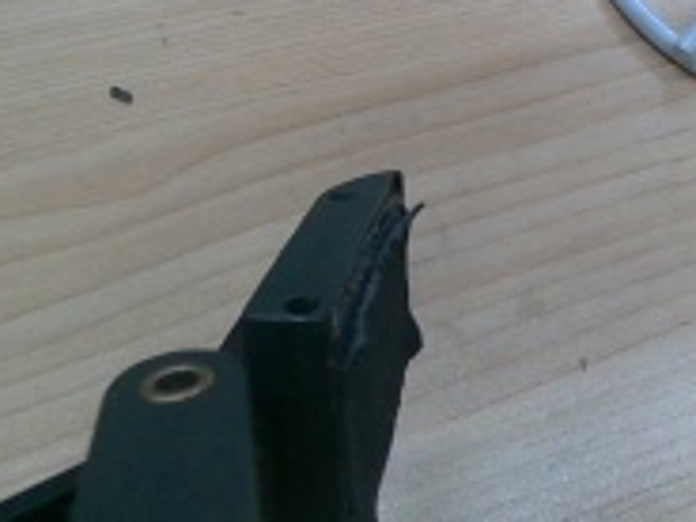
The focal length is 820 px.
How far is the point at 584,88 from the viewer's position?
0.187 m

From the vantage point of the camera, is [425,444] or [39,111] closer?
[425,444]

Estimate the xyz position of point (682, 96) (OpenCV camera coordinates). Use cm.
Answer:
(7.9, -3.9, 18.2)

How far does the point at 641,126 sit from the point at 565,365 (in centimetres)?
6.2

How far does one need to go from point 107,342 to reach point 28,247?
0.031 m

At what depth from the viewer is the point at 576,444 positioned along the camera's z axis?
147 millimetres

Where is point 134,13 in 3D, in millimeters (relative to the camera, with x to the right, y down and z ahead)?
(-54, -64, 220)

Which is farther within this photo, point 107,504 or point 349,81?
point 349,81

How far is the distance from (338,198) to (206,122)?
10.9 centimetres

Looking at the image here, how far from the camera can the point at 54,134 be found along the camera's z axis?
7.96 inches

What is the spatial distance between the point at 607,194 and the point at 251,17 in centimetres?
10.3

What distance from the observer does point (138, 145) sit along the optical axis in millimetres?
197

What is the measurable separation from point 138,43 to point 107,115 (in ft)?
0.077

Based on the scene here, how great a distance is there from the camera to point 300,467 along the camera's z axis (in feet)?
0.255

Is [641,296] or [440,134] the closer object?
[641,296]

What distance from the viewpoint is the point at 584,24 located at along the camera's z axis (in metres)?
0.198

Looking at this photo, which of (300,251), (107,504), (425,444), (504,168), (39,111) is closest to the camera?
(107,504)

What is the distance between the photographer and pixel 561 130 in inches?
7.16

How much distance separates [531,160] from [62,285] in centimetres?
10.1

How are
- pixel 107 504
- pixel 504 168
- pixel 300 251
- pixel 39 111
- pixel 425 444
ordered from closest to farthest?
pixel 107 504
pixel 300 251
pixel 425 444
pixel 504 168
pixel 39 111

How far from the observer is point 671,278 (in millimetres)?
160

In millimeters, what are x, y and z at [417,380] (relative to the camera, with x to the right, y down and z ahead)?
(14, 22, 158)

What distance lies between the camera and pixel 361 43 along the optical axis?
20.4cm
